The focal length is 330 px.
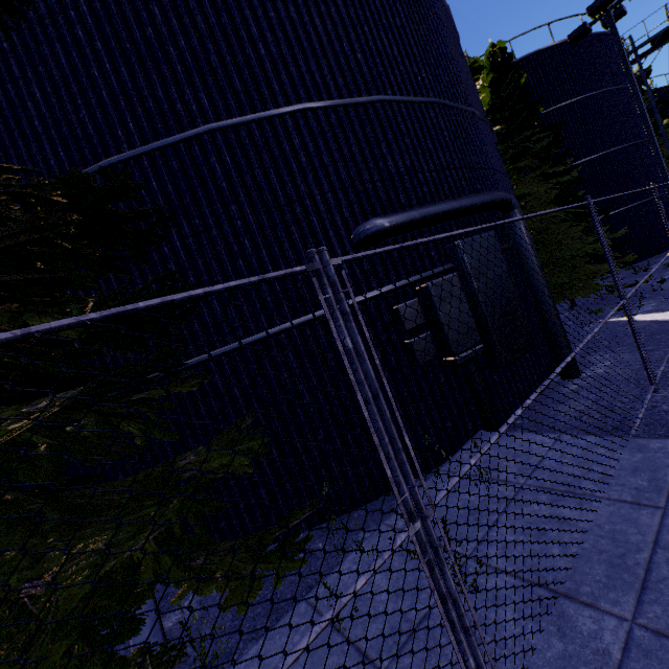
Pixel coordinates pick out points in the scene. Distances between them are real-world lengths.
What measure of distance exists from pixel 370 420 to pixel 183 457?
96.5 inches

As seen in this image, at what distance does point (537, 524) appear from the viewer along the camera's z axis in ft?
10.9

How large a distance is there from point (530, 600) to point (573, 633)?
0.32 meters

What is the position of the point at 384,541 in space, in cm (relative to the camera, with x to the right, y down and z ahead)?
(58, 243, 392)

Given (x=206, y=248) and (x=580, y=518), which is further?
(x=206, y=248)

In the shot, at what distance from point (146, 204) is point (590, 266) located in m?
14.1

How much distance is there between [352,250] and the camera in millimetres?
5242

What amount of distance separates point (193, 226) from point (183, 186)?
1.94 feet

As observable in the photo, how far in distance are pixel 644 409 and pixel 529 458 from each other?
5.94ft

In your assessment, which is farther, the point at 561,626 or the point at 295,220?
the point at 295,220

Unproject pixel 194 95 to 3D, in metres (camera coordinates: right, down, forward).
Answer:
(-2.03, -3.47, 4.86)

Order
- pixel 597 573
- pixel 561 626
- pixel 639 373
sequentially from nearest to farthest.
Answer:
pixel 561 626 < pixel 597 573 < pixel 639 373

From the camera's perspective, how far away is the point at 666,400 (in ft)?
15.7

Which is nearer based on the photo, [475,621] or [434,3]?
[475,621]

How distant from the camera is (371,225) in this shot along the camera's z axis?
498 cm

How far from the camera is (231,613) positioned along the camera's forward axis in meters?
3.93

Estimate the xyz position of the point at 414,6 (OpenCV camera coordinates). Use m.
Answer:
(1.61, -6.61, 6.74)

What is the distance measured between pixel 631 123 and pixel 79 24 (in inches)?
978

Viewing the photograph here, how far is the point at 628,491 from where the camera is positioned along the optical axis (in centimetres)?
330

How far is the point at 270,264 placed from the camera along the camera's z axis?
4.96 metres

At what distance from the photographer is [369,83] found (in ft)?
18.6

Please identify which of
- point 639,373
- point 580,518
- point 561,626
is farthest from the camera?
point 639,373

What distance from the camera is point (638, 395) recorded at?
5.21 metres
